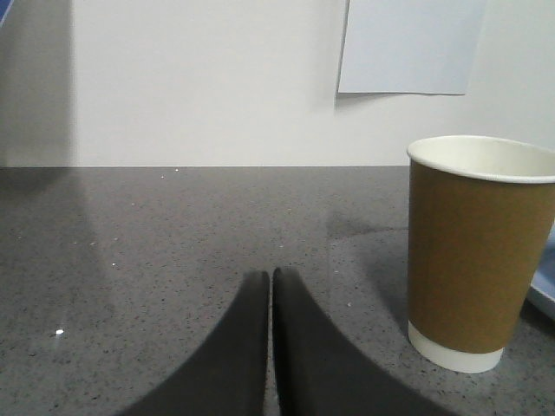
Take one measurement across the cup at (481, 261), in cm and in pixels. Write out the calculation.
Actual span ≈ 14.8 cm
Opposite edges: (481, 136), (481, 372)
Apparent span = 372 − 136 = 236 px
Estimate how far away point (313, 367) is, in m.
0.071
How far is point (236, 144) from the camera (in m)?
0.659
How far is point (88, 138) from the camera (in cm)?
64.0
